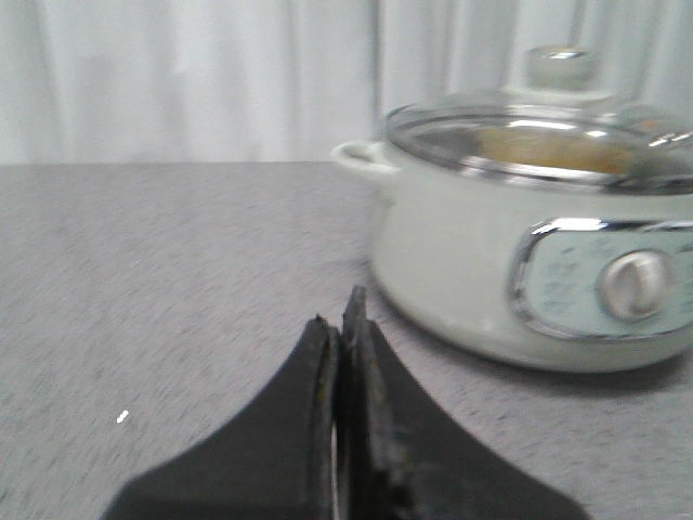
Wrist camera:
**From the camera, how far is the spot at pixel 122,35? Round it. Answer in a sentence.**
The spot at pixel 122,35 appears at a camera distance of 68 centimetres.

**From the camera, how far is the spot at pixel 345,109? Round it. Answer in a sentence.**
The spot at pixel 345,109 appears at a camera distance of 77 centimetres.

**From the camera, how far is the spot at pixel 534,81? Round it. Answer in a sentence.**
The spot at pixel 534,81 appears at a camera distance of 36 centimetres.

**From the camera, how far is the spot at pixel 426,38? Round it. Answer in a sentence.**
The spot at pixel 426,38 appears at a camera distance of 73 centimetres.

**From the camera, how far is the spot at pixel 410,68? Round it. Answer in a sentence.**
The spot at pixel 410,68 appears at a camera distance of 75 centimetres.

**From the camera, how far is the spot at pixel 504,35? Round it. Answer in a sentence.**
The spot at pixel 504,35 appears at a camera distance of 77 centimetres.

